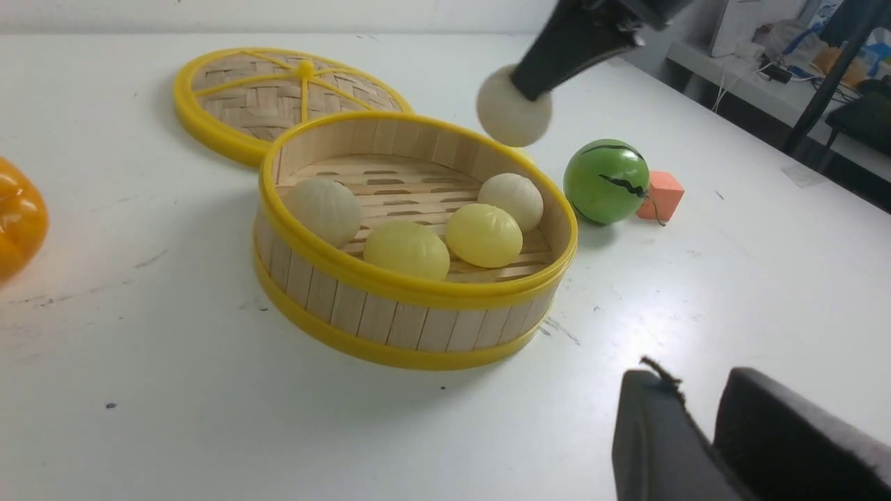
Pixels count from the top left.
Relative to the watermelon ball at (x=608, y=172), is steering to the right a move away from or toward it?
Toward
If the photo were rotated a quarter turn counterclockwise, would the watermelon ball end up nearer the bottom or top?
Top
